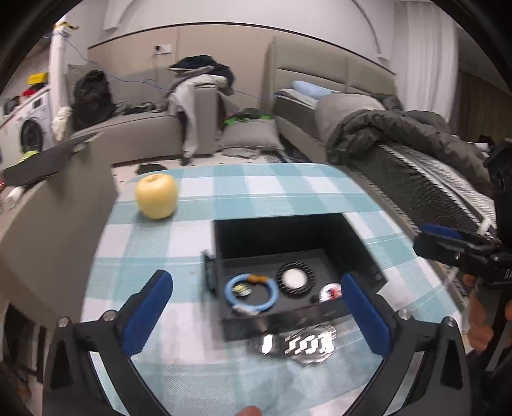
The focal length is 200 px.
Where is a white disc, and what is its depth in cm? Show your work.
Position in the image: (294, 277)
Edges: (281, 278), (307, 278)
Size in pixels = 307 - 281 = 26 px
Physical size: about 3.5 cm
Distance from the camera = focal length * physical size / size in pixels = 200 * 3.5 / 26 = 26.9 cm
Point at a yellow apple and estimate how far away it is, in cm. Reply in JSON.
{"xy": [157, 189], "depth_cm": 27.4}
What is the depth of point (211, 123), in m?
1.179
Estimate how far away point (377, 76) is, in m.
1.574
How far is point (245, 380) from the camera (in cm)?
14.8
